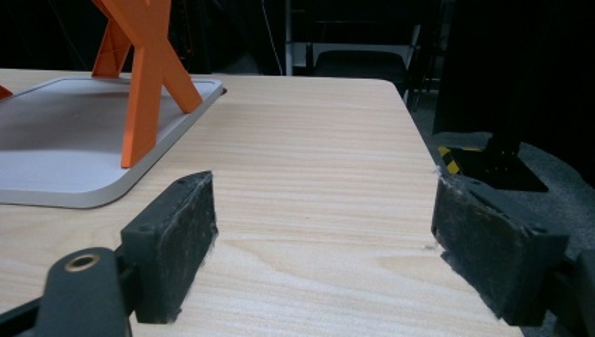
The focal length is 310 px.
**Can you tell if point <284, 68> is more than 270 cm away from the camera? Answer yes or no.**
no

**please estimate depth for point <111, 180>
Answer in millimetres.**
207

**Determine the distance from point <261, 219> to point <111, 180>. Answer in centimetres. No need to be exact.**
11

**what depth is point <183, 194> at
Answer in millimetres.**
80

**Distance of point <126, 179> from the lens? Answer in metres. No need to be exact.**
0.22

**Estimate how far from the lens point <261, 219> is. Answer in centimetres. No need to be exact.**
19

